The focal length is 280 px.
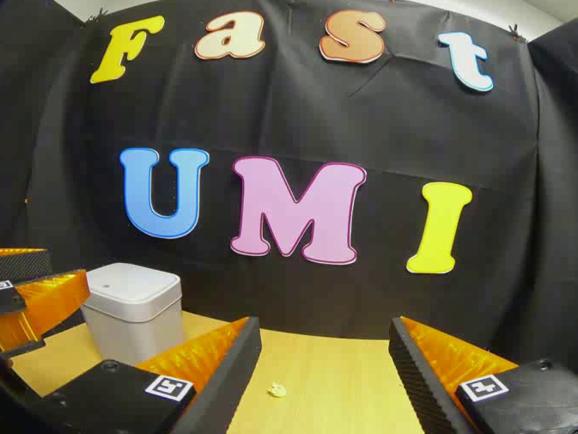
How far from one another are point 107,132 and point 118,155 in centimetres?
11.8

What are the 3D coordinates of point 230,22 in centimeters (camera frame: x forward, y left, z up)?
(73.4, 23.7, 78.2)

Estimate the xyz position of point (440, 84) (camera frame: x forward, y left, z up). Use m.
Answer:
(0.669, -0.467, 0.471)

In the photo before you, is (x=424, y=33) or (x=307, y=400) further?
(x=424, y=33)

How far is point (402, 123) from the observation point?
2.337 ft

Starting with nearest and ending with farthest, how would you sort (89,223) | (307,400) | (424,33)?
(307,400), (424,33), (89,223)

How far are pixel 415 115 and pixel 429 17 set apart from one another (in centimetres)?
49.8

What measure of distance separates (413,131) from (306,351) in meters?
0.86

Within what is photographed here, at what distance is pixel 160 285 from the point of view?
1.850ft

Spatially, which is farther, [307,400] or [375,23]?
[375,23]

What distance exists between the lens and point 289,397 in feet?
1.86

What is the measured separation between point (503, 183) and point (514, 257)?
0.31 m

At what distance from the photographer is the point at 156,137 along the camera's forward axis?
2.536 ft

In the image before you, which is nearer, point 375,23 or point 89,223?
point 375,23

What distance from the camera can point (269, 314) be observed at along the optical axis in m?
0.89

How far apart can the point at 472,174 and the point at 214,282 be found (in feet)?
3.03

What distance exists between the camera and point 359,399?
0.56 m

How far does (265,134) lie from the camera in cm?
77.1

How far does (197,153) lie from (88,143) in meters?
0.49

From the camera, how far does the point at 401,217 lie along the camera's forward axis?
2.485 ft

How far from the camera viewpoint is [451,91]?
2.183 feet

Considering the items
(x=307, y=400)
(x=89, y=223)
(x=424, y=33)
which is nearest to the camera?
(x=307, y=400)

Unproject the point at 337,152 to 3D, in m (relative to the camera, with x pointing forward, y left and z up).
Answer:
(0.753, -0.138, 0.209)
